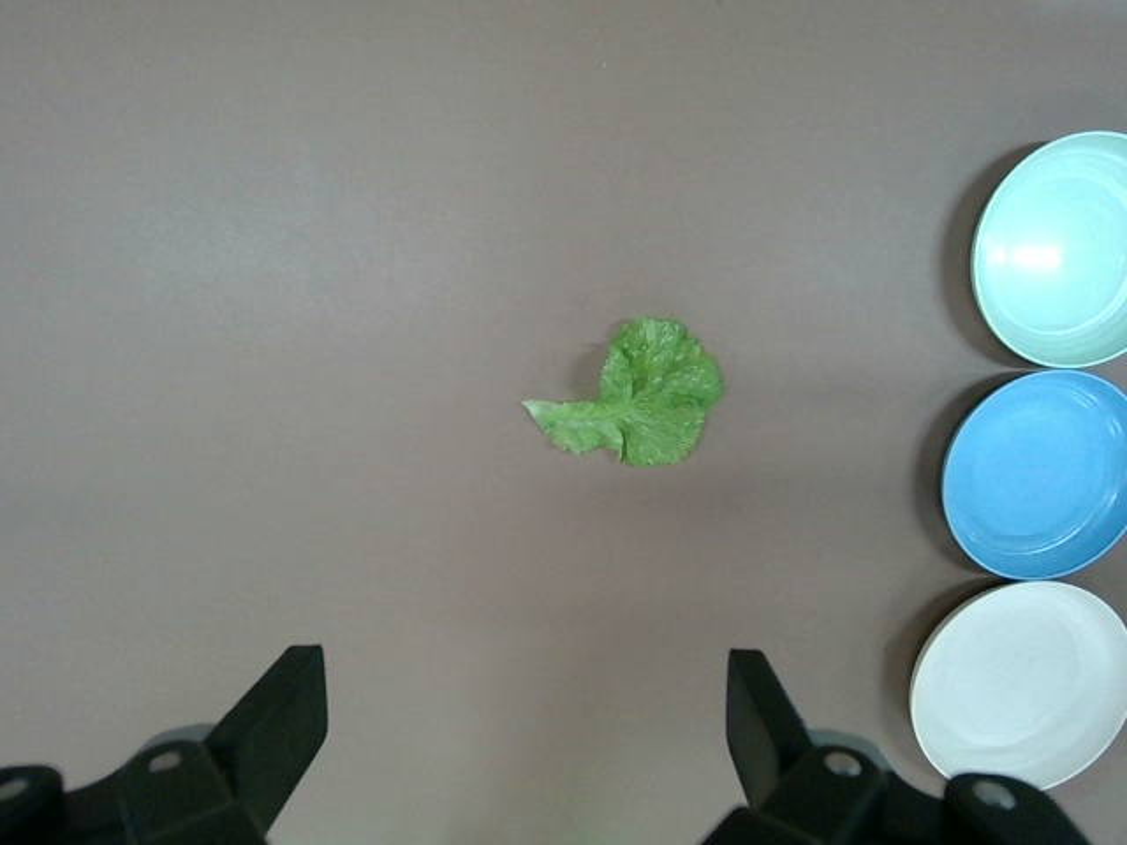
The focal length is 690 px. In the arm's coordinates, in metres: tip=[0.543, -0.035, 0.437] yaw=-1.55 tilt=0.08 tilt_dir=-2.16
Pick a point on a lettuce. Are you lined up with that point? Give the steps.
Lettuce: at (659, 386)
Where the gripper would land: (524, 434)
Gap right in the picture ≈ 0.117 m
Gap up in the picture ≈ 0.041 m
Picture right, in the arm's axes = (cos(yaw), sin(yaw)) = (cos(-1.55), sin(-1.55)) = (0.021, -1.000)
Picture up, in the arm's axes = (-sin(yaw), cos(yaw)) = (1.000, 0.021)
Move = gap right × picture right + gap up × picture up = 0.117 × (0.021, -1.000) + 0.041 × (1.000, 0.021) = (0.043, -0.116) m
Target = tip + move = (0.543, -0.035) + (0.043, -0.116) = (0.586, -0.151) m
Length of the move = √(0.043² + (-0.116)²) = 0.124 m
Lined up (within 0.02 m)? 0.124 ≥ 0.02, so no
